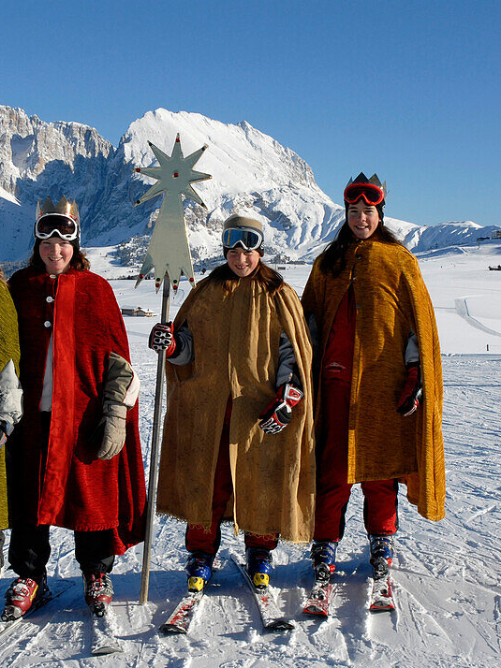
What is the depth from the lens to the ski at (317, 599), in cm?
330.5
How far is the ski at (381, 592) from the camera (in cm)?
335.5
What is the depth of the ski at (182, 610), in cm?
323.2
